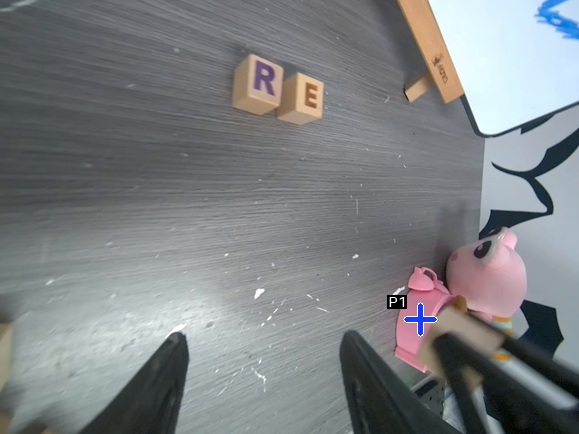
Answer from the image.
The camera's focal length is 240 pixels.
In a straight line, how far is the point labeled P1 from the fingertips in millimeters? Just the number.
334
